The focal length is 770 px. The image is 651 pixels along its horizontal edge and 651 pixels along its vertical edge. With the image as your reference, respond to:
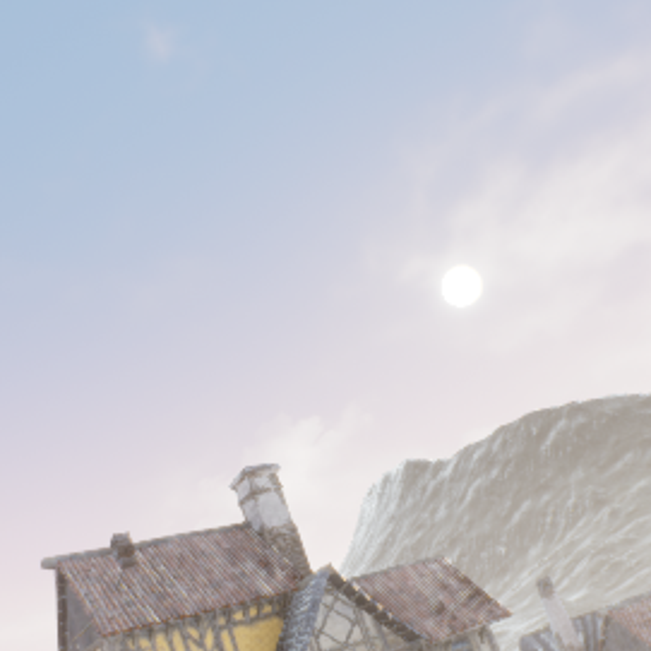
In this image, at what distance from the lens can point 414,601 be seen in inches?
1012

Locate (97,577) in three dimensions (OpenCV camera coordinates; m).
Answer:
(-6.89, 7.83, 22.03)

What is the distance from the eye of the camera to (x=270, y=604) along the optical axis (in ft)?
75.5

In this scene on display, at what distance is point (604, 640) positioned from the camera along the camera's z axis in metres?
29.8

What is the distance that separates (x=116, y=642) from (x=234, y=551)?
5858 millimetres

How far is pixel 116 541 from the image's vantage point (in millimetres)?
23129

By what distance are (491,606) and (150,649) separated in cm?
1230

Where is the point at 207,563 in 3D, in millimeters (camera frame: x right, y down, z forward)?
(-3839, 7988, 23862)

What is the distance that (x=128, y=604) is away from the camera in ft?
69.1

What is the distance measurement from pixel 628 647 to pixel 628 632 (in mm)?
601

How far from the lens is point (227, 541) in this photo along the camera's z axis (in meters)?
25.3

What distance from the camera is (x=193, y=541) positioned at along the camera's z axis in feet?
81.6

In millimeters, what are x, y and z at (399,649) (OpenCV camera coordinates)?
(2280, 10177, 22104)

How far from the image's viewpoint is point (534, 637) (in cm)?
3592

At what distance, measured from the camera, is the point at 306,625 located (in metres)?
21.0

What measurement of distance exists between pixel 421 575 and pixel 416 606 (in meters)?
1.98
